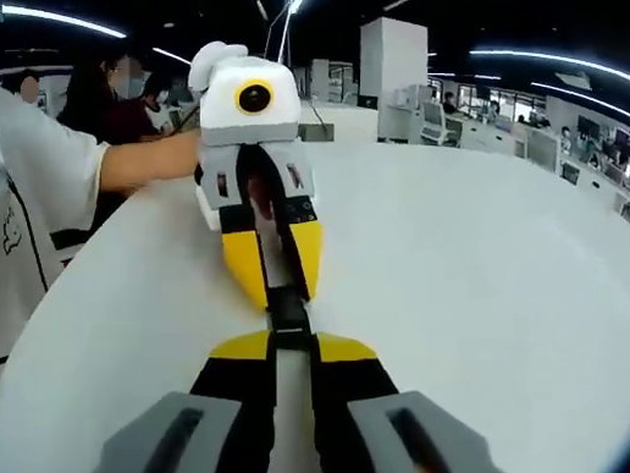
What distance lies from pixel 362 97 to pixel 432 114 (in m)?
2.259

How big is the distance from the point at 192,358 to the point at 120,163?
0.311 meters

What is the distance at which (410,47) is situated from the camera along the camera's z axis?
11.872 feet

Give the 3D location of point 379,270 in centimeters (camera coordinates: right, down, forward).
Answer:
(4.8, 2.5, 18.6)

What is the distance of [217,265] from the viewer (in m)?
0.186

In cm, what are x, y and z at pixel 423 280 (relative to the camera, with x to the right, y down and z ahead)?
(7.9, 3.3, 17.5)

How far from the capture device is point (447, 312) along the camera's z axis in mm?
147

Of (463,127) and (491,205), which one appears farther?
(463,127)

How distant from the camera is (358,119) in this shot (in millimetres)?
1948

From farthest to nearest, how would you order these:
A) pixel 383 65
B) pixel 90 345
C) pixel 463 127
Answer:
pixel 383 65 > pixel 463 127 > pixel 90 345

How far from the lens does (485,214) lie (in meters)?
0.274

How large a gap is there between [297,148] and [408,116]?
4426mm

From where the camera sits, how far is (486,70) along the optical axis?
11.569ft

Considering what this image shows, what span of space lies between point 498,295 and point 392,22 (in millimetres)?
5274

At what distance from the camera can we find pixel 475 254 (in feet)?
0.660

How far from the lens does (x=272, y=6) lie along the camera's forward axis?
301.7 centimetres

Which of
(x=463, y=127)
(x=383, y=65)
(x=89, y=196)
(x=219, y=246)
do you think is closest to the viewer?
(x=219, y=246)

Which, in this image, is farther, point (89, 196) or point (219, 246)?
point (89, 196)

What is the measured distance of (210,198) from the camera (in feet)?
0.538

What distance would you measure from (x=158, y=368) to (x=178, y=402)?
7.4cm

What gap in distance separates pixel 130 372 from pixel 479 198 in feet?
1.396

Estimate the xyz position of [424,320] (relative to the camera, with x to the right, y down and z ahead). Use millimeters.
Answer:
(68, 52, 143)
